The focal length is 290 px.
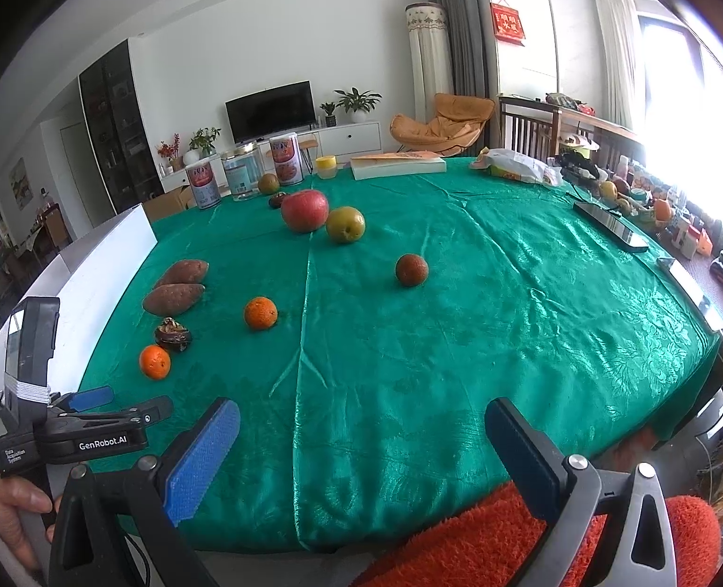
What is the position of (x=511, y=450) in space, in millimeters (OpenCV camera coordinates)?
(51, 51, 77)

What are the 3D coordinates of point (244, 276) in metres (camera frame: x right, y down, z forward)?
(-0.147, -0.023, 0.345)

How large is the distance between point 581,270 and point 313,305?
1.054ft

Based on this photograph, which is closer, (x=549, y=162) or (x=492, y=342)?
(x=492, y=342)

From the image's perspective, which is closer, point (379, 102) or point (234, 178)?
point (234, 178)

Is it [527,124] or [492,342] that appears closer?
[492,342]

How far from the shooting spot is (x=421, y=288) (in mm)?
287

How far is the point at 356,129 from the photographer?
254.2 centimetres

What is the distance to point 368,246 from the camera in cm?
36.4

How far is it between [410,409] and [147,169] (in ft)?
11.702

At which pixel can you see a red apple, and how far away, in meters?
(305, 210), 0.384 meters

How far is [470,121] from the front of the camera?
75.68 inches

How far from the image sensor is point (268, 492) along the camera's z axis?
0.146 meters

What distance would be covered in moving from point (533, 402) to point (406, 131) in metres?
2.208

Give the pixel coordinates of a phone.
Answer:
[611,226]

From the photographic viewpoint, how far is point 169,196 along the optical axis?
2292 mm

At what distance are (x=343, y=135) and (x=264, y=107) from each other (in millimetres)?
866

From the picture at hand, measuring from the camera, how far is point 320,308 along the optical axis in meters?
0.280

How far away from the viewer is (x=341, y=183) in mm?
590
